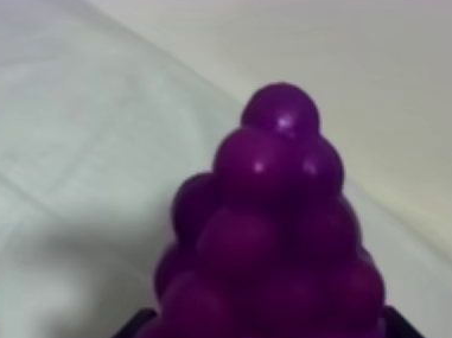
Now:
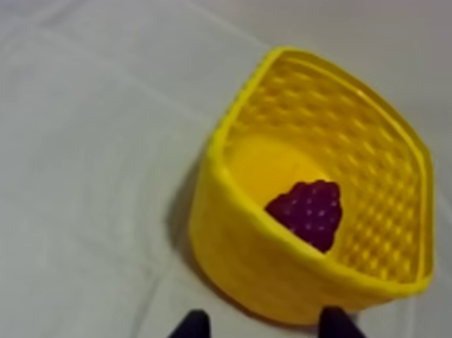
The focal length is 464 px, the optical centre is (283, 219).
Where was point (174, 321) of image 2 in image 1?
out of view
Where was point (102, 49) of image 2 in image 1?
[116, 225]
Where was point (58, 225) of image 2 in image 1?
out of view
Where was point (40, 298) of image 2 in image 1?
out of view
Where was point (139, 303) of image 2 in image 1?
out of view
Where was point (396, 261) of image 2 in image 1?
out of view
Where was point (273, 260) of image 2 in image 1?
out of view
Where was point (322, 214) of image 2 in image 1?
out of view
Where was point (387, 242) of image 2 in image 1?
out of view
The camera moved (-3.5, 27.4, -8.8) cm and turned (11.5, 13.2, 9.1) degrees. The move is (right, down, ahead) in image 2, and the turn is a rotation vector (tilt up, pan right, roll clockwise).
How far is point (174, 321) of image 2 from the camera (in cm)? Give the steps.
Same point in image 1: out of view, so can't triangulate
Depth ≈ 30.9 cm
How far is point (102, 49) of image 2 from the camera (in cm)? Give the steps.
Same point in image 1: (116, 225)
Lens distortion: too large to triangulate
Depth ≈ 41.2 cm
